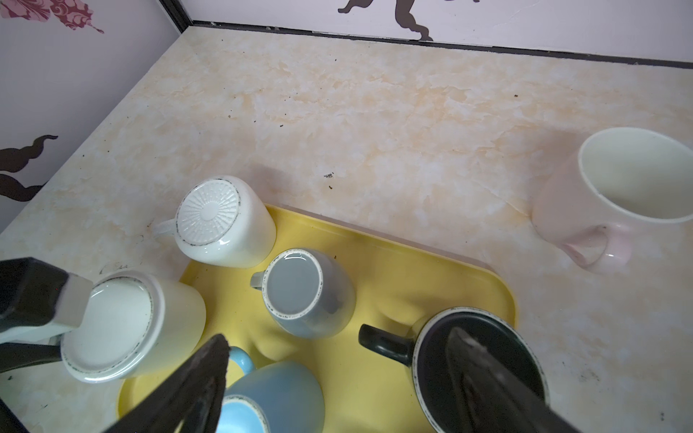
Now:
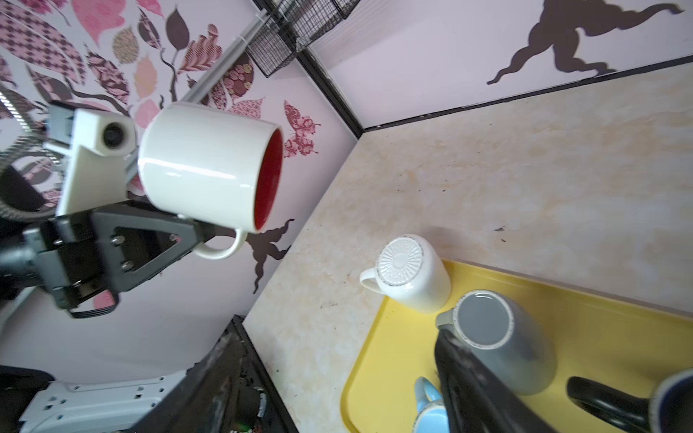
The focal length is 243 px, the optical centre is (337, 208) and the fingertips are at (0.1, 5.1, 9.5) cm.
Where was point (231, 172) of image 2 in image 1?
out of view
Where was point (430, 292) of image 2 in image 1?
[249, 246]
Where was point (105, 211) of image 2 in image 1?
out of view
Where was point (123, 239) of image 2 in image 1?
out of view
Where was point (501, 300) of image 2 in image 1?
[314, 260]
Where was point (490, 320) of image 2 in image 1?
[300, 284]
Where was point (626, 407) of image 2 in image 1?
[397, 348]
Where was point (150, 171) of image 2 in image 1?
out of view
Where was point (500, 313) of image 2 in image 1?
[311, 276]
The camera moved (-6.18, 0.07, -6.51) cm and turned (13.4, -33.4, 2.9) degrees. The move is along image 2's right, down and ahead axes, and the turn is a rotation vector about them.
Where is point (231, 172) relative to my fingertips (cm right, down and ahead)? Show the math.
In image 1: out of view, so can't triangulate
Depth ≈ 16.7 cm
Right of the camera ≈ -7.3 cm
Down from the camera ≈ -2.3 cm
Offset = (right, down, depth) - fingertips = (-7.3, -2.3, 16.7) - (0.1, 5.1, 9.5) = (-7.4, -7.4, 7.2) cm
If I closed now, would that point be between the fingertips? no
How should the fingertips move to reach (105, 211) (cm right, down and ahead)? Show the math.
In image 1: out of view, so can't triangulate
Depth ≈ 18.9 cm
Right of the camera ≈ -18.2 cm
Down from the camera ≈ 0.3 cm
Offset = (right, down, depth) - fingertips = (-18.2, 0.3, 18.9) - (0.1, 5.1, 9.5) = (-18.3, -4.8, 9.4) cm
If I closed now, would that point be between the fingertips? no
